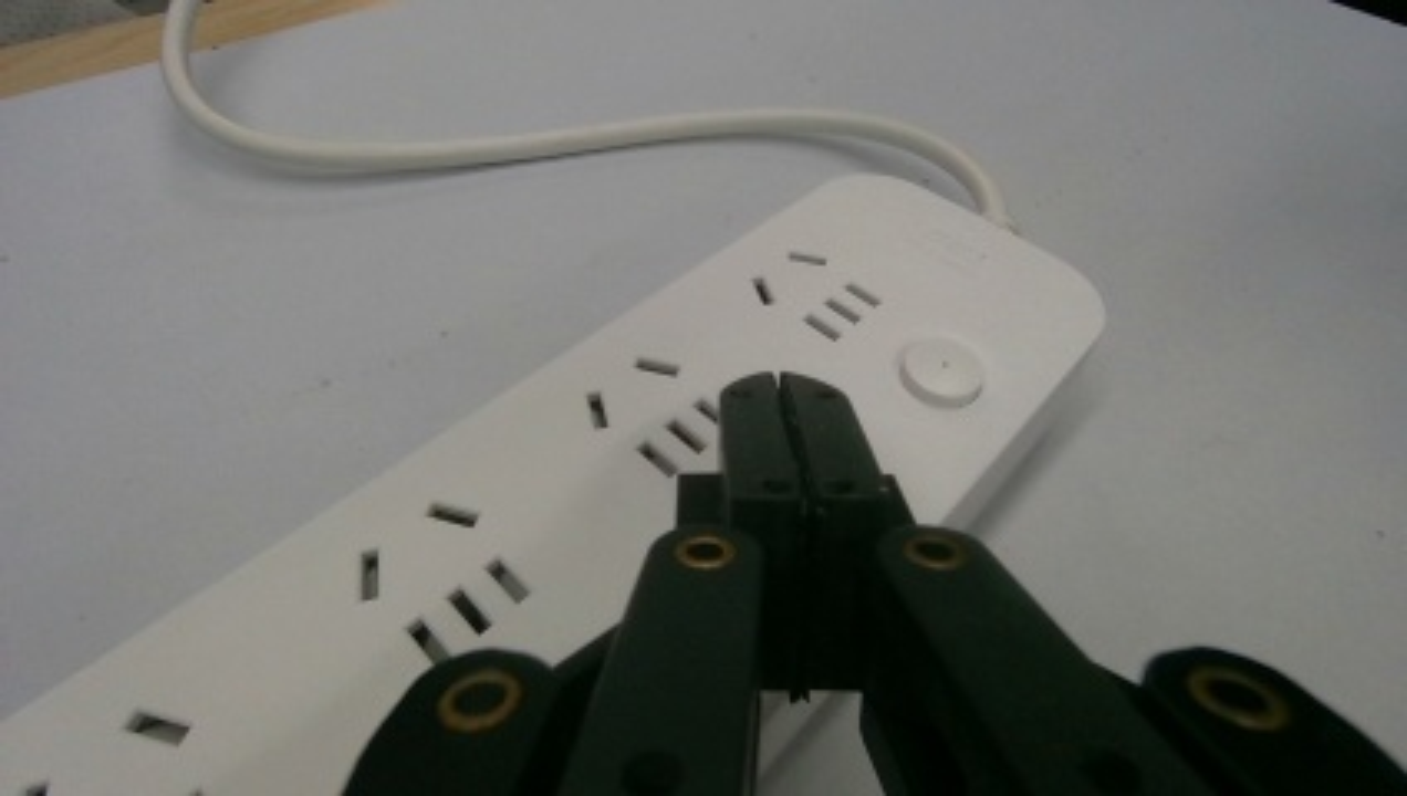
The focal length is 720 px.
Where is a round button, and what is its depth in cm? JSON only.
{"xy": [944, 366], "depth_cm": 12.7}
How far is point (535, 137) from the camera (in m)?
0.218
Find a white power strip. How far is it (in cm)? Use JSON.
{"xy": [549, 499], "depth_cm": 11.0}
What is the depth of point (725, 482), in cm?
8.3
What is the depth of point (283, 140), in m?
0.210
